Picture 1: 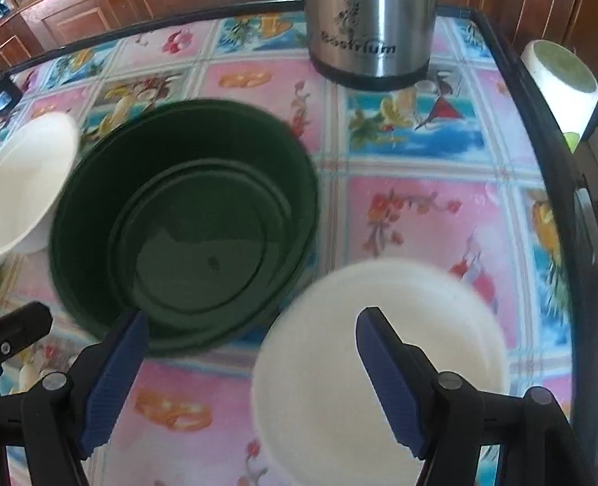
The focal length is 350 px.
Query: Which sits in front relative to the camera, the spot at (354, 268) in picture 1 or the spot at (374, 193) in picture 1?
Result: the spot at (354, 268) in picture 1
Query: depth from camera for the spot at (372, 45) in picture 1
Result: 24.6 centimeters
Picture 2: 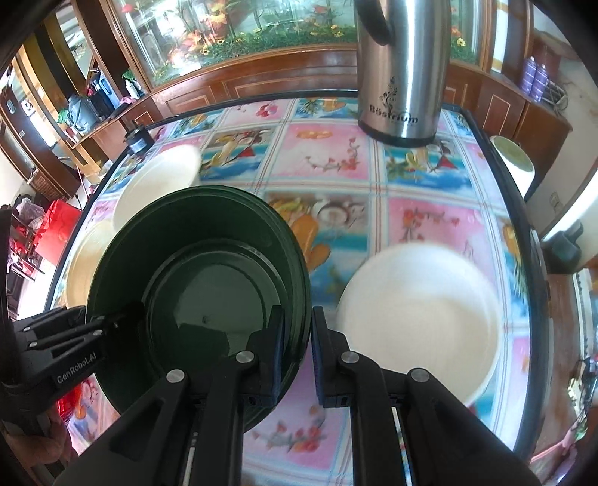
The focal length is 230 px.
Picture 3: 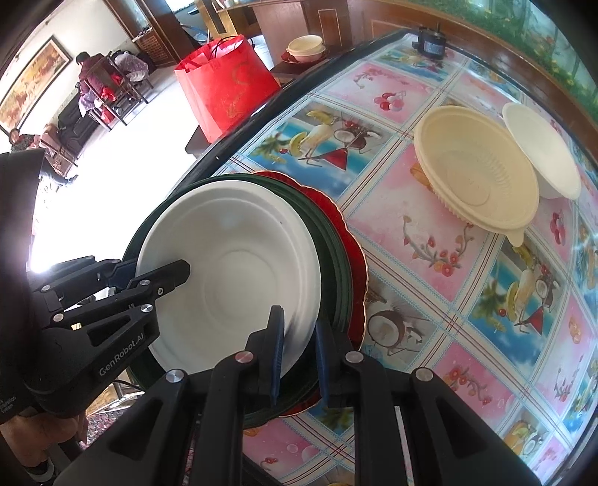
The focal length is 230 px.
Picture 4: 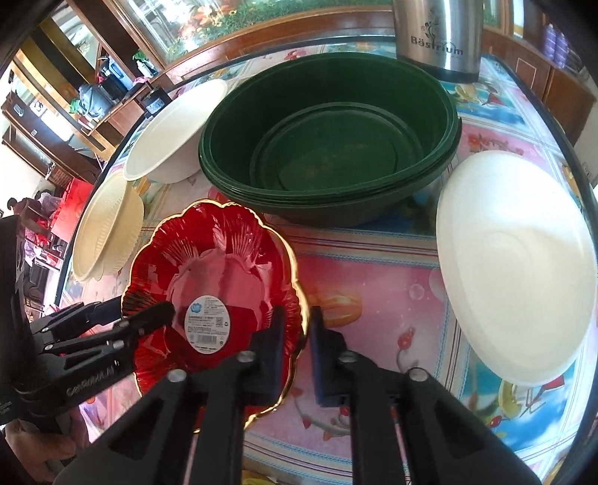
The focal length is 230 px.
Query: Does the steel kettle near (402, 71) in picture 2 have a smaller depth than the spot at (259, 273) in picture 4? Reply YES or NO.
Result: NO
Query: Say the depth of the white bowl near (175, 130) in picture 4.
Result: 24.0 centimeters
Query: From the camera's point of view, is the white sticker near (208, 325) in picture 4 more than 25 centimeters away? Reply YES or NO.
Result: NO
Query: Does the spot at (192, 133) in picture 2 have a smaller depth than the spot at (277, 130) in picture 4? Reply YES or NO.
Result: NO
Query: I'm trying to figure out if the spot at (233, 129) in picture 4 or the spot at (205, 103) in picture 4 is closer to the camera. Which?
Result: the spot at (233, 129) in picture 4
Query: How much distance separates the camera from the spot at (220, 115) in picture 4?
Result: 14.7 centimeters
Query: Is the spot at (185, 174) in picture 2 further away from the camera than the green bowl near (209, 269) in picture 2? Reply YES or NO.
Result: YES
